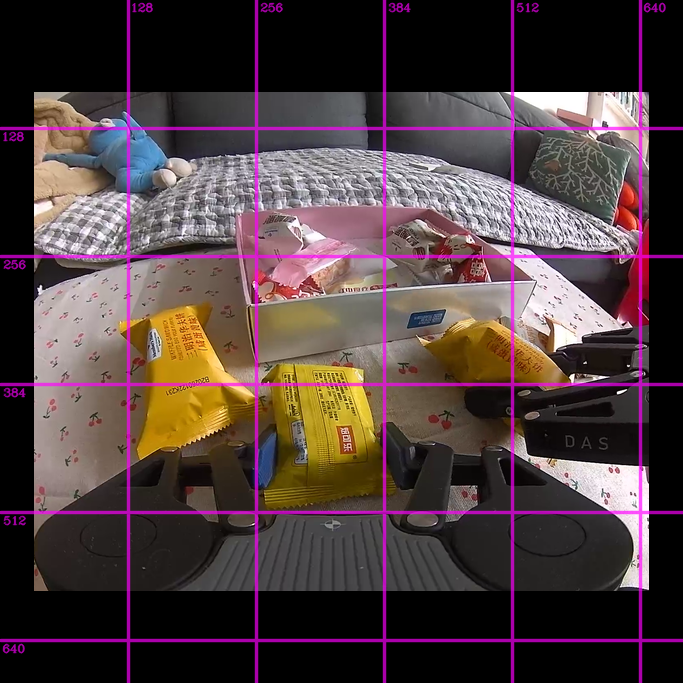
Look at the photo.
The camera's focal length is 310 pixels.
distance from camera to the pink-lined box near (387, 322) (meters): 0.215
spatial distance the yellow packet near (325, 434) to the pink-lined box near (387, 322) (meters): 0.107
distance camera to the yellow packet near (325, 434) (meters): 0.132
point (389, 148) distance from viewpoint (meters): 0.813
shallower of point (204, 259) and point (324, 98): point (204, 259)
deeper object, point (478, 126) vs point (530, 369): point (478, 126)
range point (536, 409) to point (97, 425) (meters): 0.259
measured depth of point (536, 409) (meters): 0.120
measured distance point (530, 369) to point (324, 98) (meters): 0.908
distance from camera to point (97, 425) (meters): 0.152
